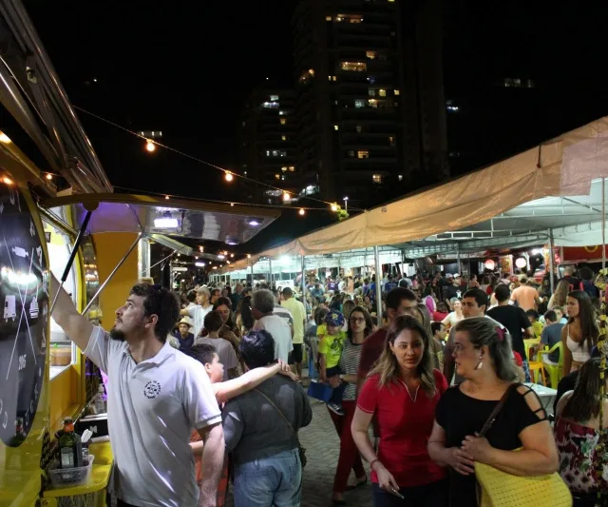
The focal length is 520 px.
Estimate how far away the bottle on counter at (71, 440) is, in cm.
312.7
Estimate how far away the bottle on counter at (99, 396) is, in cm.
515.2
